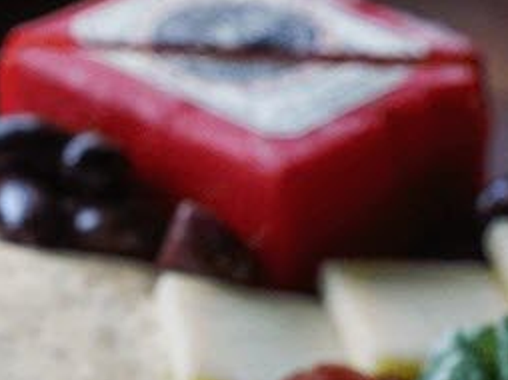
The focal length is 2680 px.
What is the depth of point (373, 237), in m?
0.547
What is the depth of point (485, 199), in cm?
54.4
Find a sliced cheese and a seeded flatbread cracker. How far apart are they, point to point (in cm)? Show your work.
Sliced cheese: pixel (239, 339), depth ≈ 51.0 cm
Seeded flatbread cracker: pixel (51, 343), depth ≈ 50.9 cm
Offset across the image ≈ 3.6 cm
Depth offset = 51.0 - 50.9 = 0.1 cm
Distance = √(offset across the image² + depth offset²) = √(3.6² + 0.1²) = 3.6 cm
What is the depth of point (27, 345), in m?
0.505
